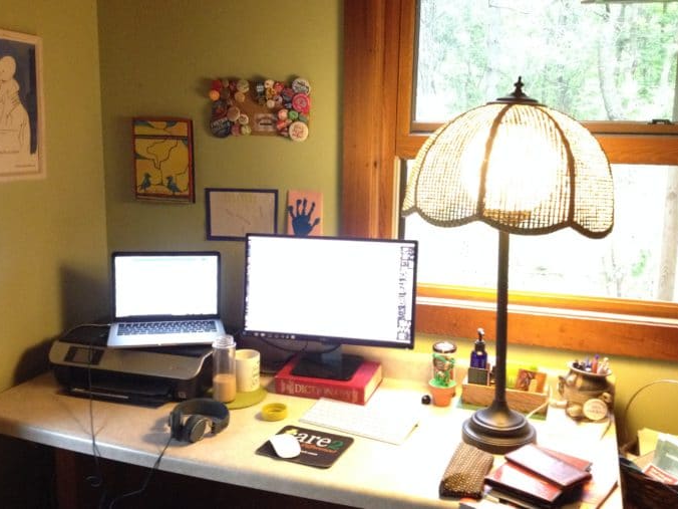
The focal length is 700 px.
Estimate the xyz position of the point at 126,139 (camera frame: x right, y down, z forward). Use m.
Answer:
(-0.67, -0.36, 2.18)

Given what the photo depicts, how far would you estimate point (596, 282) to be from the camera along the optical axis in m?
1.94

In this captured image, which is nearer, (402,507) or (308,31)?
(402,507)

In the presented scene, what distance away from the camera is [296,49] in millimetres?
1992

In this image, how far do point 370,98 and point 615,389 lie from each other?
1.01m

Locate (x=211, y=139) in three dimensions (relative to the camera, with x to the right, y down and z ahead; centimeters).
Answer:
(-39, -35, 211)

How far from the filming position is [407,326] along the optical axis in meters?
1.83

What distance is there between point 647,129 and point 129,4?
1.51 meters

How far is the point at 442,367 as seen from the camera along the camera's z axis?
5.97ft

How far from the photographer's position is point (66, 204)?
2060 millimetres

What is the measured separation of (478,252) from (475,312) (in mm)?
195

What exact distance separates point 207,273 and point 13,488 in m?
0.82

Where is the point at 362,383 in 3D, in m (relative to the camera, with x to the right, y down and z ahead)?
(0.06, 0.34, 1.84)

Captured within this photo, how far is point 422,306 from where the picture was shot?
6.50 ft

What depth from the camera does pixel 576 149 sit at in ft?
4.76

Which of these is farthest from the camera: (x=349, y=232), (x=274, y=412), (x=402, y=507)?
(x=349, y=232)

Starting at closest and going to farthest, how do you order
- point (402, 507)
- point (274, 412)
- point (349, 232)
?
1. point (402, 507)
2. point (274, 412)
3. point (349, 232)

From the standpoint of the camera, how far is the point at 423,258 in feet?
6.81

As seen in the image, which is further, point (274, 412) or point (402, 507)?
point (274, 412)

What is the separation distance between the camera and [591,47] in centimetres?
183

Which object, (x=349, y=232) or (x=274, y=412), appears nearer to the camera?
(x=274, y=412)

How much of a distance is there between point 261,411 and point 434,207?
686mm

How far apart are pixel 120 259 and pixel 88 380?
340 millimetres
